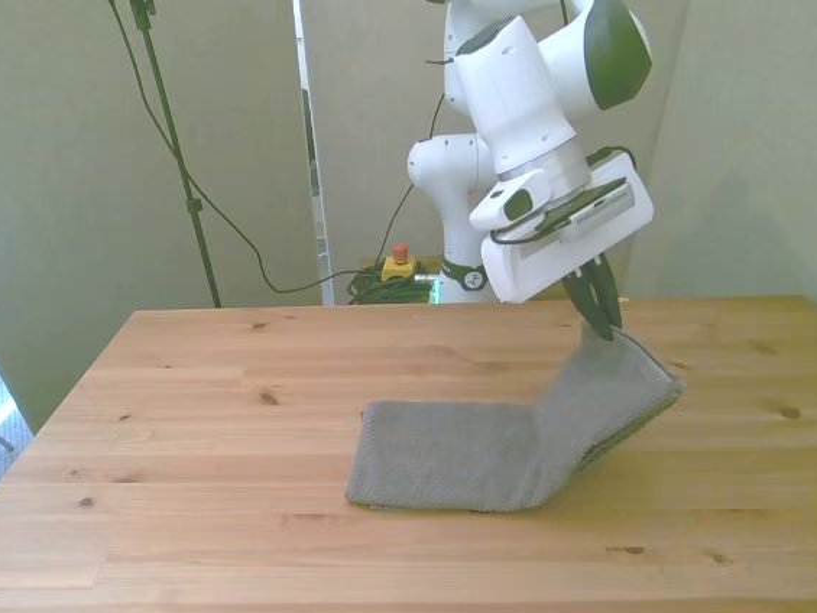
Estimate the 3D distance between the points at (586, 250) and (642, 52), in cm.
19.7
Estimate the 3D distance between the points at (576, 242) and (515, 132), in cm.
13.2
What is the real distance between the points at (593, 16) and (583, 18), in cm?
1.4
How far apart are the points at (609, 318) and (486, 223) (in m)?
0.19
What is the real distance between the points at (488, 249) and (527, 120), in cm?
12.6
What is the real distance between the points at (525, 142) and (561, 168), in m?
0.04
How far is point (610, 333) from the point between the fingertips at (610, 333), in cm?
1.4
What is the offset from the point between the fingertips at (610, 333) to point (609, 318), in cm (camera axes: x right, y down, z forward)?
-0.5, -1.6, -1.0
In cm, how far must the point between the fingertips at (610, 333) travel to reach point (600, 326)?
2.5
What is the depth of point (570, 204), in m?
0.58
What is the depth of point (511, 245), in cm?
57.4
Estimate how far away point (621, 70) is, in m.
0.56
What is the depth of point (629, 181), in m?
0.61
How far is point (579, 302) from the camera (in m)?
0.64
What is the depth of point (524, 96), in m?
0.54
